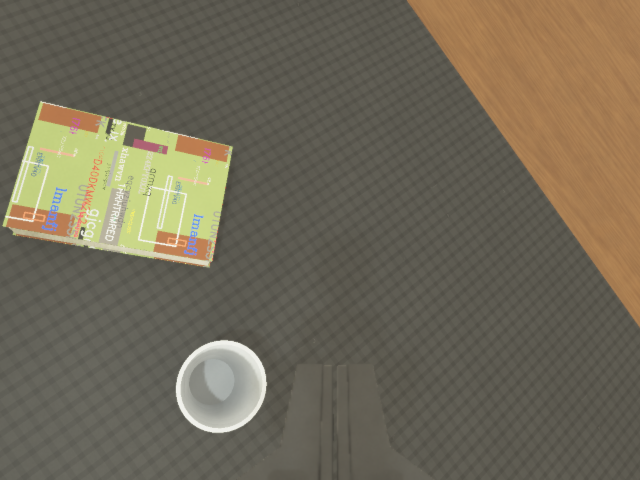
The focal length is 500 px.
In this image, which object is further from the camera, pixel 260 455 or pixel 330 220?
pixel 330 220

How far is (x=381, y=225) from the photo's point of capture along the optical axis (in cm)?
55.3

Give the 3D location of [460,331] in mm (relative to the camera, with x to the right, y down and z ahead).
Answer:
(156, 101, 551)

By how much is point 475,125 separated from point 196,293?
1.297 feet

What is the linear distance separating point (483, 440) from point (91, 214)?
450mm

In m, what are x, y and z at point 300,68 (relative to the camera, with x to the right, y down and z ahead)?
(-0.022, -0.195, 0.569)

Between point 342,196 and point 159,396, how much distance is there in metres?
0.269

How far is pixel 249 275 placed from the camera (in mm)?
498

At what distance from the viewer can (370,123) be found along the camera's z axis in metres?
0.579

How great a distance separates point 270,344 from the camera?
0.489 m

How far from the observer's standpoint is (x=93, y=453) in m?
0.426

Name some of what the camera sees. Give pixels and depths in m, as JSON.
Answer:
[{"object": "cup", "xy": [221, 386], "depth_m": 0.463}, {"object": "book", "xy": [119, 187], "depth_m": 0.452}]

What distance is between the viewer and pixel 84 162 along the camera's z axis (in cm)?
44.8

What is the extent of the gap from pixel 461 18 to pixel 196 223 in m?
1.451

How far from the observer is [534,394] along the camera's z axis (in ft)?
1.835

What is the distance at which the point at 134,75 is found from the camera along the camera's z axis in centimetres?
51.2
